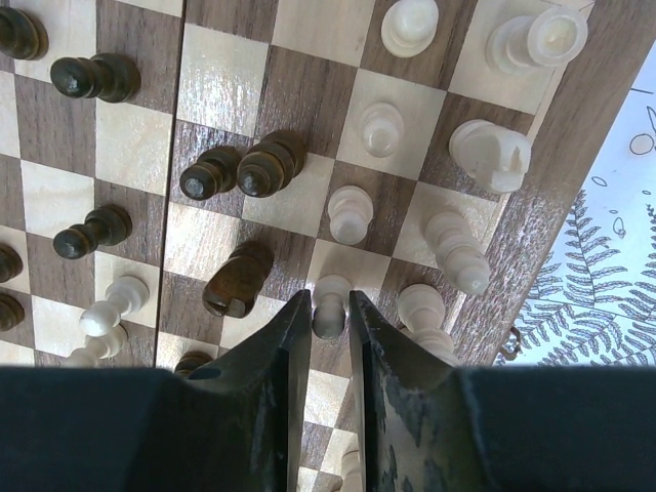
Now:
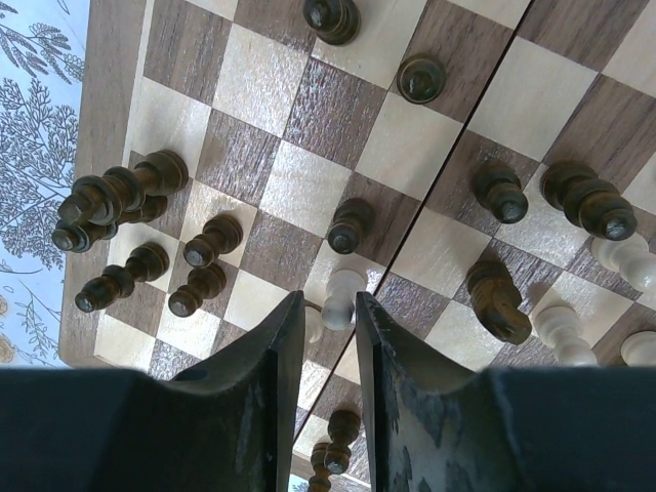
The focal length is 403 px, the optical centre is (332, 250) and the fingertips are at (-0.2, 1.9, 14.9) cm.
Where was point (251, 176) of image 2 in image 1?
[7, 201]
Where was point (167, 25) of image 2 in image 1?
out of view
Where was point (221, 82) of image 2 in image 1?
out of view
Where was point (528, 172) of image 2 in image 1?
[246, 149]
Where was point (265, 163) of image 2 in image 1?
[15, 185]
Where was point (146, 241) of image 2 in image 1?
out of view
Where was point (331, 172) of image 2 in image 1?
[76, 183]
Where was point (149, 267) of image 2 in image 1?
out of view
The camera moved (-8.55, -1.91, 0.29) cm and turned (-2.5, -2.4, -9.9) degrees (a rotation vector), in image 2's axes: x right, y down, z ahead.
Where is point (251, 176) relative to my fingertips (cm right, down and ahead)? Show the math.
Match in image 1: (7, 201)
Lens distortion: small
With the camera's turn undone = (7, 201) rotated by (2.5, 2.4, 9.9) degrees = (45, 132)
Shift in x = 45 − 251 = -206 px
Pixels from centre = 45 − 332 = -287 px
Depth = (focal length × move right − pixels from centre × move ahead) / shift = (403 × (-8.55) − (-287) × 0.29) / (-206) = (-3445.65 − (-83.23)) / (-206) = -3362.42 / (-206) = 16.3 cm
Right of the camera = (x − centre x) × depth / focal length = (251 − 332) × 16.3 / 403 = -3.3 cm
Down from the camera = (y − centre y) × depth / focal length = (176 − 250) × 16.3 / 403 = -3.0 cm
Offset = (right, down, depth) − fingertips = (-3.3, -3.0, 16.3) − (-0.2, 1.9, 14.9) = (-3.1, -4.9, 1.4) cm
Between the fingers? no
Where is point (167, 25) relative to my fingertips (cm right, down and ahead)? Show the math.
Match in image 1: out of view, so can't triangulate
Depth by eye ≈ 14.4 cm
Right of the camera ≈ -6.0 cm
Down from the camera ≈ -8.2 cm
Offset = (right, down, depth) − fingertips = (-6.0, -8.2, 14.4) − (-0.2, 1.9, 14.9) = (-5.8, -10.1, -0.5) cm
Between the fingers? no
